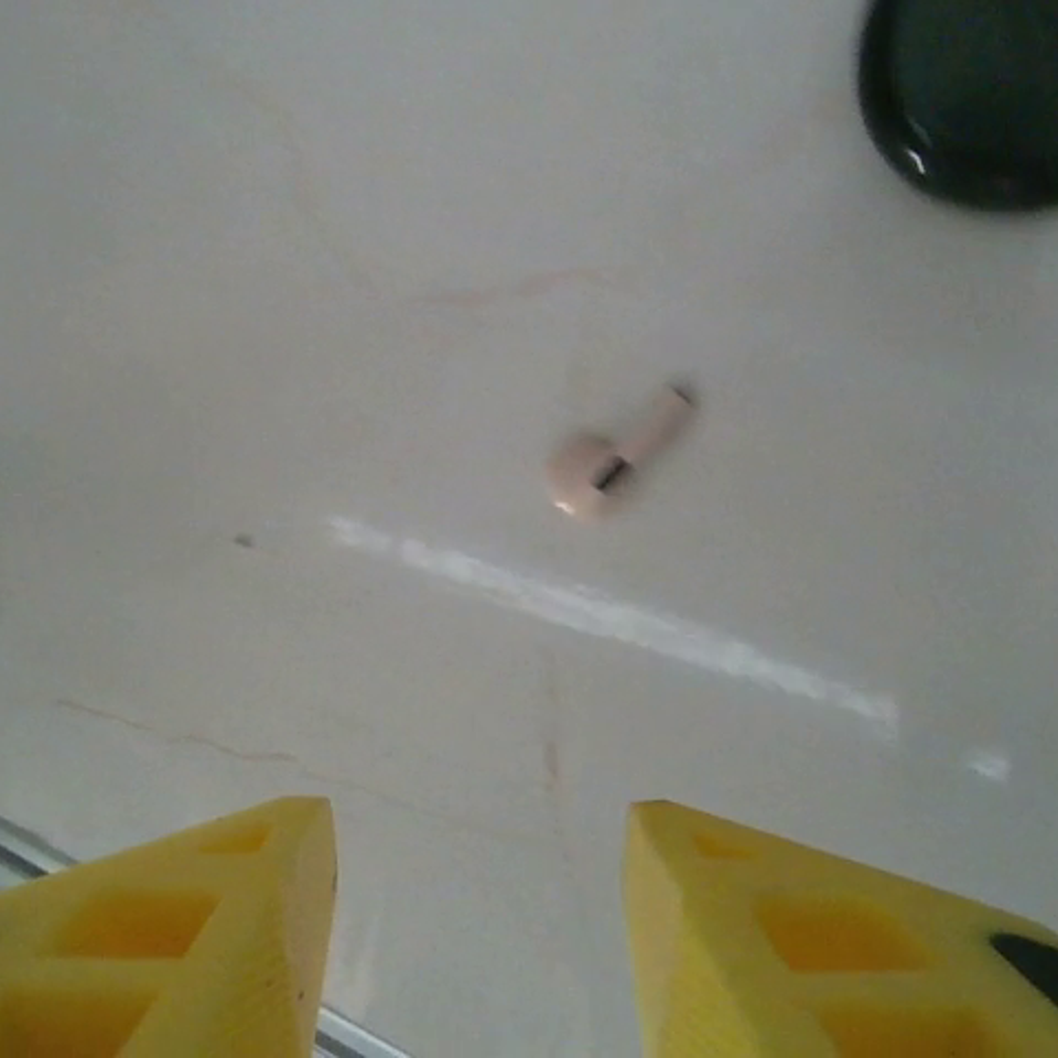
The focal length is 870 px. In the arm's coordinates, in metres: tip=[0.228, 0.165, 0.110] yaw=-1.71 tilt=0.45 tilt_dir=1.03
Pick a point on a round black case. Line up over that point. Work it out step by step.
Round black case: at (1021, 98)
Spot straight below the gripper: (671, 569)
Gap right in the picture: about 0.047 m
Gap up in the picture: about 0.081 m
Picture right, in the arm's axes = (cos(yaw), sin(yaw)) = (cos(-1.71), sin(-1.71)) = (-0.139, -0.990)
Picture up, in the arm's axes = (-sin(yaw), cos(yaw)) = (0.990, -0.139)
Move = gap right * picture right + gap up * picture up = 0.047 * (-0.139, -0.990) + 0.081 * (0.990, -0.139) = (0.074, -0.058) m
Goal = tip + move = (0.228, 0.165) + (0.074, -0.058) = (0.302, 0.107) m
Length of the move = sqrt(0.074^2 + (-0.058)^2) = 0.094 m
Lined up before the move (within 0.02 m)? 0.094 >= 0.02, so no
